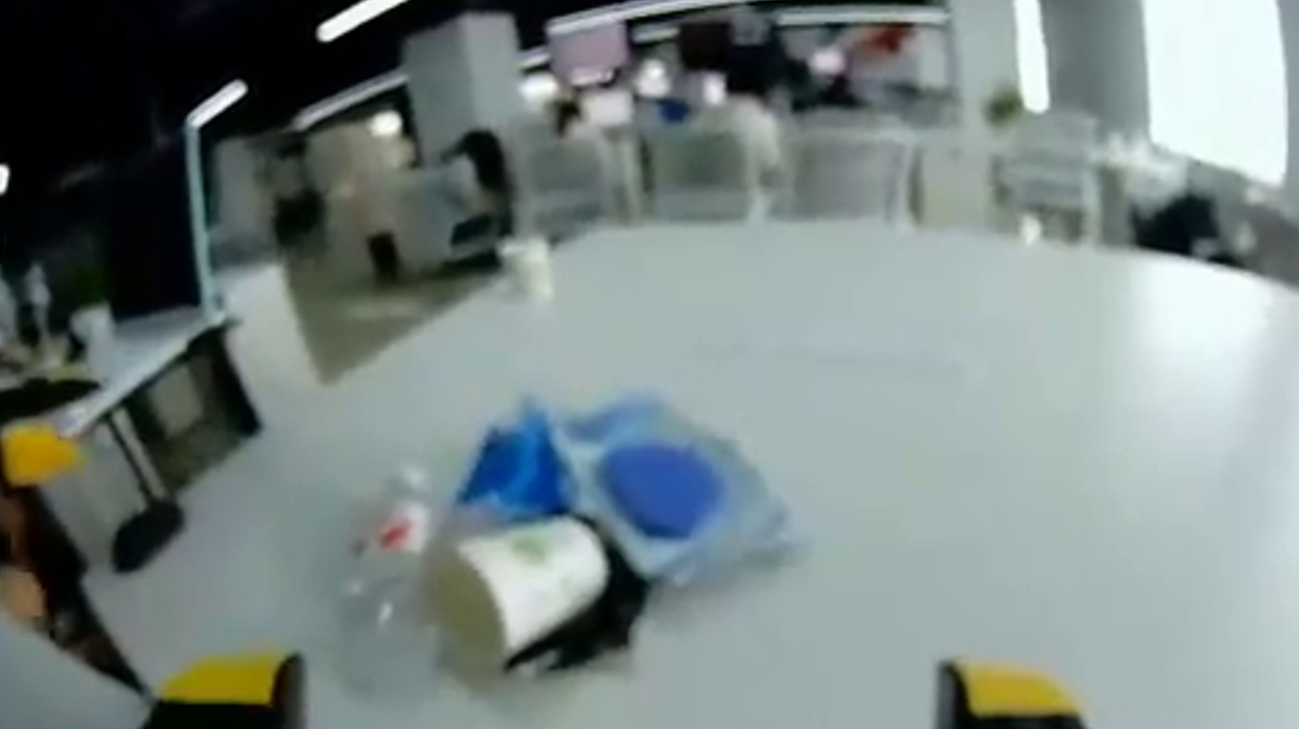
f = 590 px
Operator: Tell me the distance from the viewpoint to the white paper cup located at column 513, row 587.
Robot: Around 27.5 cm.
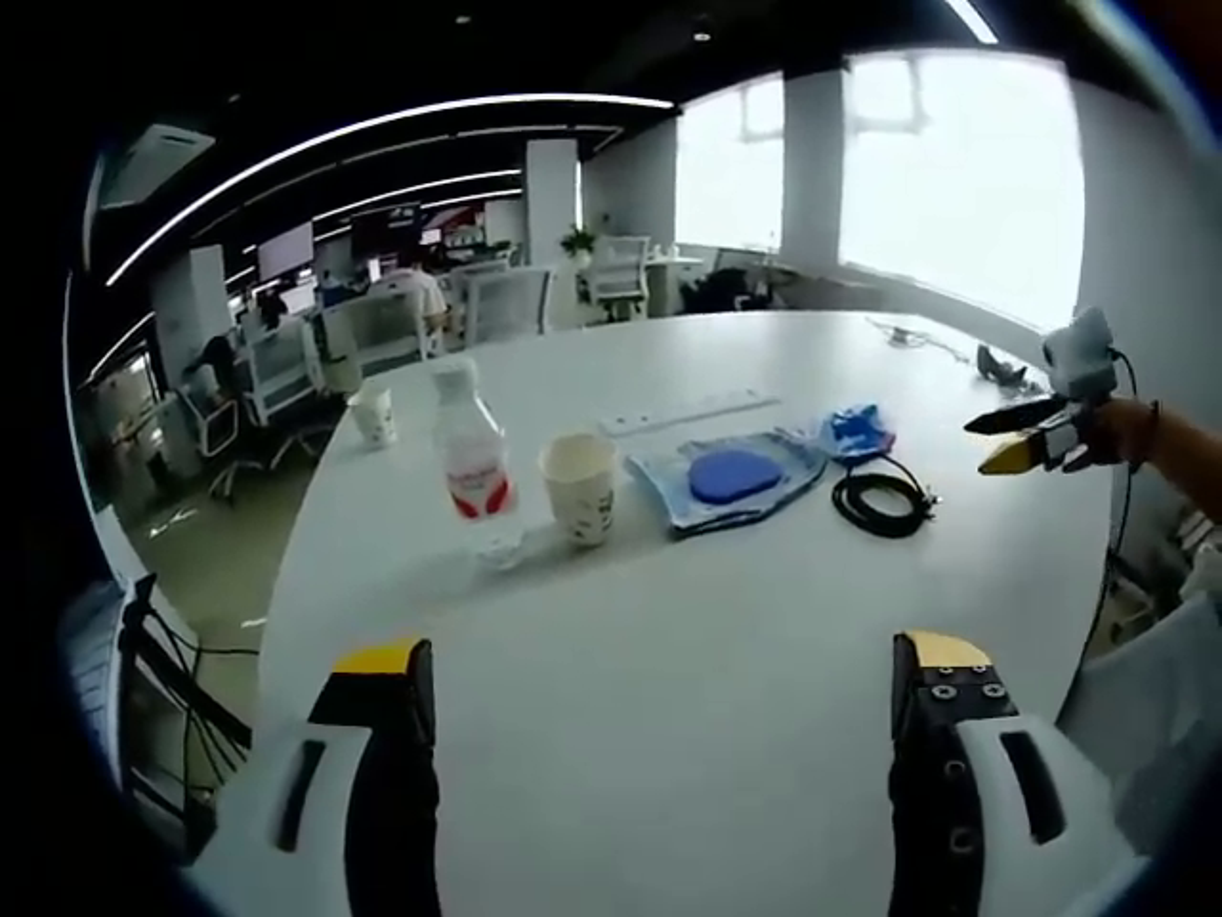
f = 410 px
Operator: Tell me the distance from the viewpoint to the smaller cup located at column 371, row 402.
Robot: Around 48.0 cm.
